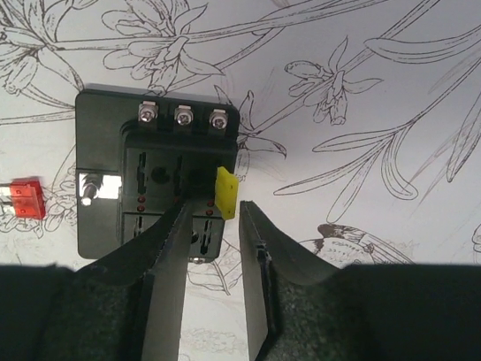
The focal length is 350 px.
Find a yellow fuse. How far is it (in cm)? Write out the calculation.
Location: (226, 181)
Edge pixels: (223, 217), (228, 172)
Apparent size = √((228 - 223)² + (217 - 172)²) = 45 px
Real size ≈ 1.9 cm
Distance = focal length × real size / apparent size = 350 × 1.9 / 45 = 14.8 cm
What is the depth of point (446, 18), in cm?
15.3
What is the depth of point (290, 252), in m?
0.089
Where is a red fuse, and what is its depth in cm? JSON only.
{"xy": [21, 199], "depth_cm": 16.0}
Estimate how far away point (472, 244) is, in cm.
21.3
